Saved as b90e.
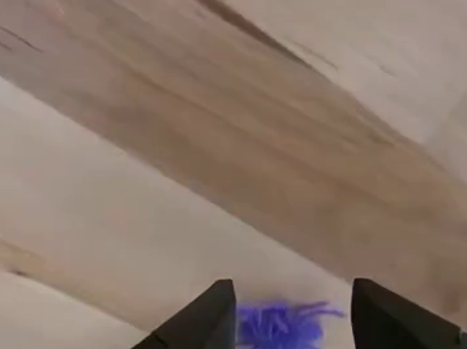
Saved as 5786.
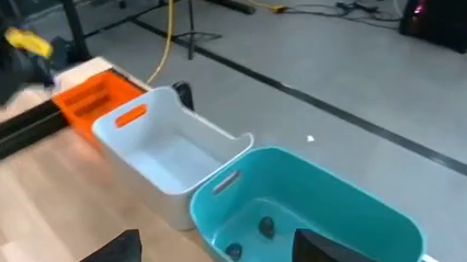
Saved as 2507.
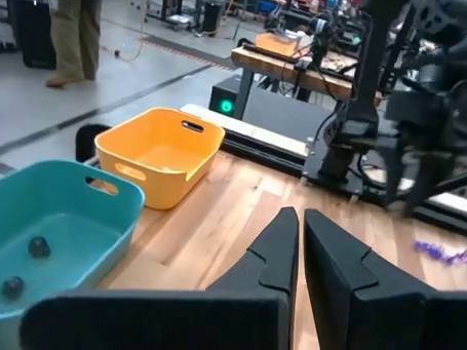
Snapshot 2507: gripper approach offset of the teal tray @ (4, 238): 8.8 in
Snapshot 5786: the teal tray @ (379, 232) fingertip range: 12.7 in
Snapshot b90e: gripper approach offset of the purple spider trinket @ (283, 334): 0.6 in
